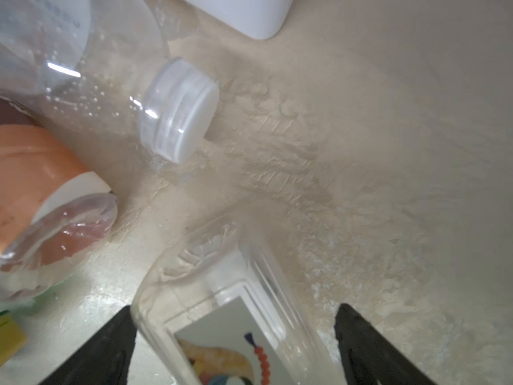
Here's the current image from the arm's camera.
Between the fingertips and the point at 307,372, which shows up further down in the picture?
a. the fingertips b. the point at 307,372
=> b. the point at 307,372
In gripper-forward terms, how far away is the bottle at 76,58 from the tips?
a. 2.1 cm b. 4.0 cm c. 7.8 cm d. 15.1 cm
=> b. 4.0 cm
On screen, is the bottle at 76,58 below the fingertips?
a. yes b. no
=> b. no
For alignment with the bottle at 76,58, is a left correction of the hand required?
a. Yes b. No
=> a. Yes
